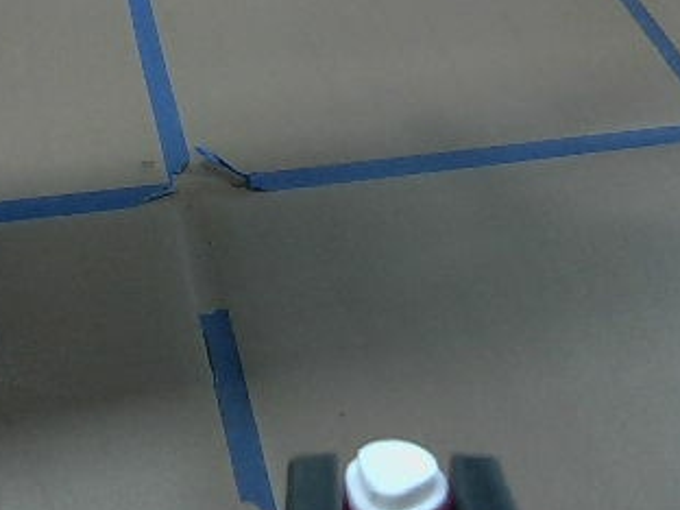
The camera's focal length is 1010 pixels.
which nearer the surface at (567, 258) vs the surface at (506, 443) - the surface at (506, 443)
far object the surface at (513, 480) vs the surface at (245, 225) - the surface at (245, 225)
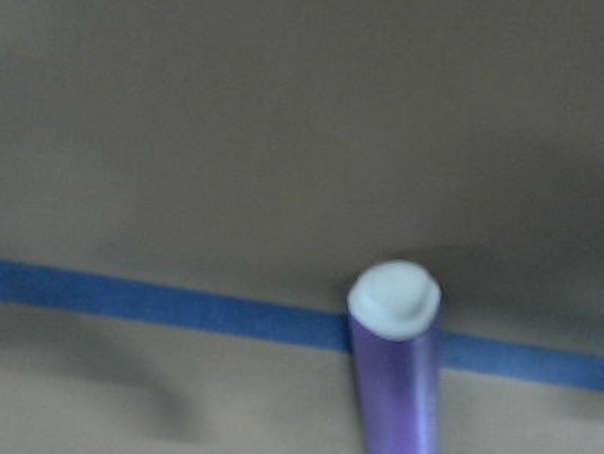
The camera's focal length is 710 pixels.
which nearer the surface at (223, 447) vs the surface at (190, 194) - the surface at (190, 194)
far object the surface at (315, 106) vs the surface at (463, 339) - the surface at (463, 339)
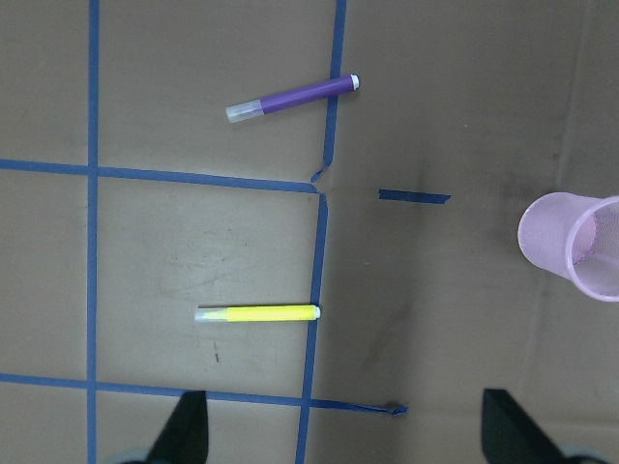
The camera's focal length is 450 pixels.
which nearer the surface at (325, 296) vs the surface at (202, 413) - the surface at (202, 413)
